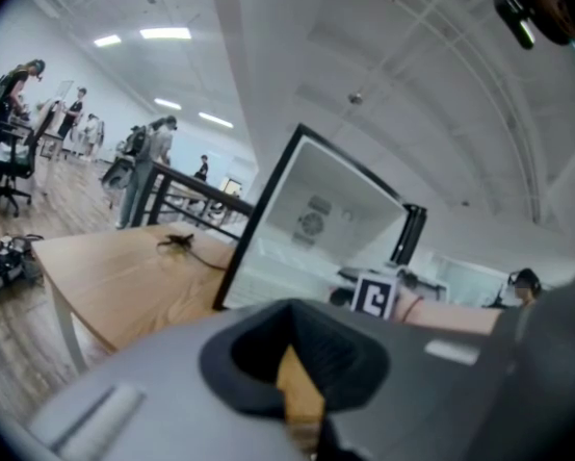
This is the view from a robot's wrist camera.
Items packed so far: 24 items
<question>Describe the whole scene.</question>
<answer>A tilted, wide-angle view shows a large bright room with a high white ceiling and a wood-look floor. A wooden table and a white box-like object with dark edges stand in the middle, with a black and white marker in front of them. Several people are standing around in the background.</answer>
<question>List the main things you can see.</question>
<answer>Wooden table, open white box-like object, black and white marker, office chair, people, ceiling lights.</answer>
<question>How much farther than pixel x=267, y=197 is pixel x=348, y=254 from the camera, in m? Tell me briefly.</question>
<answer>Around 0.25 meters, I think.</answer>
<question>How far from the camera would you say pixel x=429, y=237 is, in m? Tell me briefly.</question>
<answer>Approximately 4.15 meters.</answer>
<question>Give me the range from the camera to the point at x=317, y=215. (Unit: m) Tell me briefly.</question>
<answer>Estimated at 0.54 meters.</answer>
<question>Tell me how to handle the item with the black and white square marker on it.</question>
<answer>Grip it gently, keeping the marker uncovered.</answer>
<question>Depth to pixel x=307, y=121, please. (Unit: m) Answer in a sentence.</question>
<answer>It's about 2.81 meters away.</answer>
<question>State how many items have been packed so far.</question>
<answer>24 items have been packed so far.</answer>
